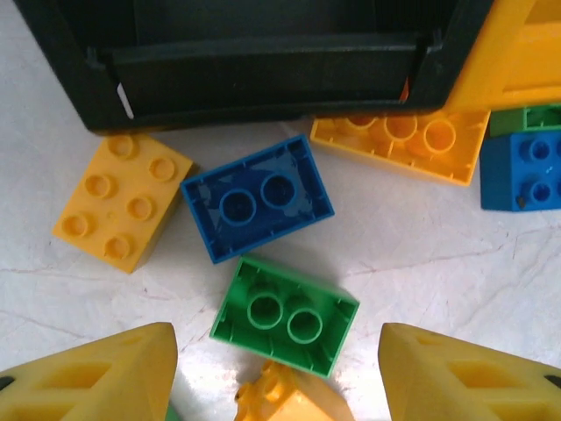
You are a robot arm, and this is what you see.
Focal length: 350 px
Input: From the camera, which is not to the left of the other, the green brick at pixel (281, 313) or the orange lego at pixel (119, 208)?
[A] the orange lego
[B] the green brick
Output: [B] the green brick
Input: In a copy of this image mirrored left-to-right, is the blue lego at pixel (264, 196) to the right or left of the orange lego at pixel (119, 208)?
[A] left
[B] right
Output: [A] left
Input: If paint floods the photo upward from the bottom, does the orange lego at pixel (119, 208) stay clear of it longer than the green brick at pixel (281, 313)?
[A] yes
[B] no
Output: [A] yes
